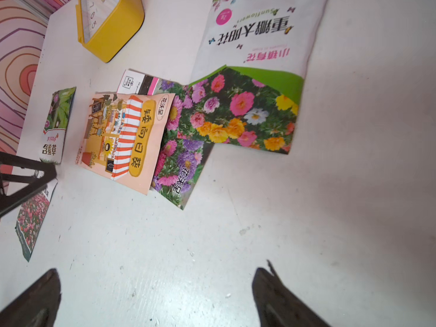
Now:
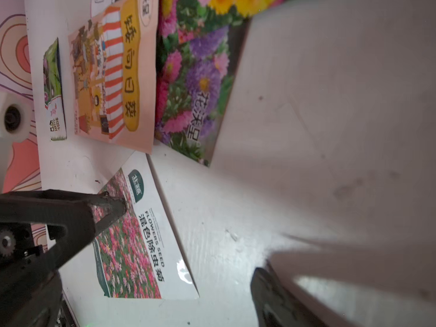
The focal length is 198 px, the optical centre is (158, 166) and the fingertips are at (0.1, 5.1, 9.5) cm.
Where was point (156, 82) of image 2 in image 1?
[159, 153]
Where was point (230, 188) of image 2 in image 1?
[193, 224]
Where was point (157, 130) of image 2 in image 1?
[153, 180]
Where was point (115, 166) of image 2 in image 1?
[111, 197]
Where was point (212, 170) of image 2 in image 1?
[184, 212]
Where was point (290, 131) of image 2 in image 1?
[225, 200]
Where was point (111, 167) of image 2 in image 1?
[107, 197]
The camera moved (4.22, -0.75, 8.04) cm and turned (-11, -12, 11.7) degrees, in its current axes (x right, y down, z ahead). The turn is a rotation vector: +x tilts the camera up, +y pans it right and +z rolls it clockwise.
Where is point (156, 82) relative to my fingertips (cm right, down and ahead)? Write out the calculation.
Match in image 1: (159, 153)
Lens distortion: small
With the camera's turn undone = (159, 153) rotated by (11, 12, -11.7) degrees = (195, 109)
Disparity in x = 195 − 156 = 39 px
Pixels from centre = 195 − 158 = 37 px
Depth = (focal length × move right − pixels from centre × move ahead) ÷ disparity = (198 × 4.22 − 37 × 8.04) ÷ 39 = (835.56 − 297.48) ÷ 39 = 538.08 ÷ 39 = 13.8 cm
Right of the camera ≈ -0.1 cm
Down from the camera ≈ -5.5 cm
From the fingertips = (right, down, depth) − fingertips = (-0.1, -5.5, 13.8) − (0.1, 5.1, 9.5) = (-0.2, -10.6, 4.3) cm
Would the fingertips close on that exact spot? no
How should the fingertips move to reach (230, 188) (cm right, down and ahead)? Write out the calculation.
Match in image 1: (193, 224)
Lens distortion: small, but non-square pixels can throw off triangulation
Estimated depth ≈ 10.9 cm
Right of the camera = (x − centre x) × depth ÷ focal length = (230 − 158) × 10.9 ÷ 198 = 4.0 cm
Down from the camera = (y − centre y) × depth ÷ focal length = (188 − 166) × 10.9 ÷ 198 = 1.2 cm
From the fingertips = (right, down, depth) − fingertips = (4.0, 1.2, 10.9) − (0.1, 5.1, 9.5) = (3.9, -3.9, 1.4) cm
Would the fingertips close on that exact spot? no
